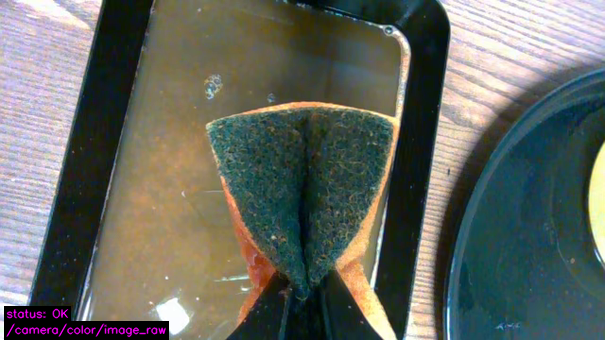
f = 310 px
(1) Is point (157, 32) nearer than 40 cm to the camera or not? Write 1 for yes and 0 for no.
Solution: 1
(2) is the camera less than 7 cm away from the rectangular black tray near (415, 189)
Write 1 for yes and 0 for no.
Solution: 0
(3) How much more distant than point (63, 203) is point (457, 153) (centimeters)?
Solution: Approximately 8.0 cm
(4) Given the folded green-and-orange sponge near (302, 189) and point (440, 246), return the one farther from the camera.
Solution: Point (440, 246)
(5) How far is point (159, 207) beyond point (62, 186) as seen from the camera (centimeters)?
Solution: Approximately 4.3 cm
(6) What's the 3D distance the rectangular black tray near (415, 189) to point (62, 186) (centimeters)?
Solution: Approximately 18.2 cm
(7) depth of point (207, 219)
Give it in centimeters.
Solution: Approximately 18.9 cm
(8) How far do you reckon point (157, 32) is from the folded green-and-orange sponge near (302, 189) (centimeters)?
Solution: Approximately 15.9 cm
